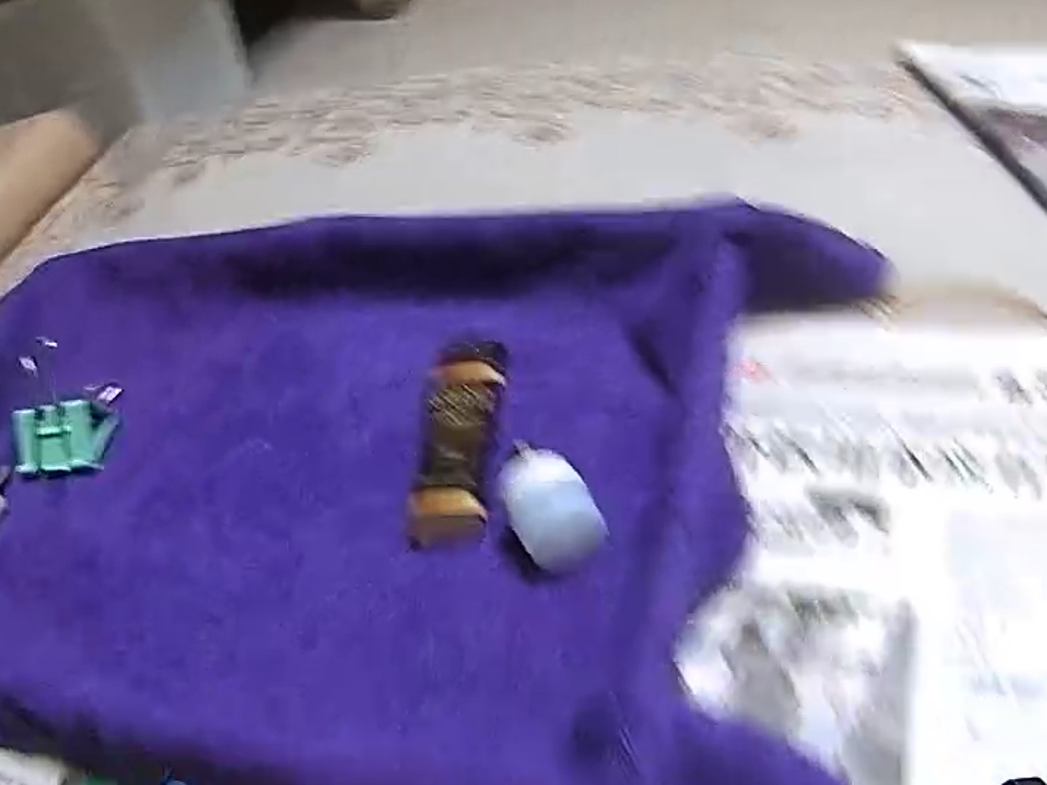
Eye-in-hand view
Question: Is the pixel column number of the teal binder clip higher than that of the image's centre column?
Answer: No.

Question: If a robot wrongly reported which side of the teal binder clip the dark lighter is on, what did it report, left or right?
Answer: Left.

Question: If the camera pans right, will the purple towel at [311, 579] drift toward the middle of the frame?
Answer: No.

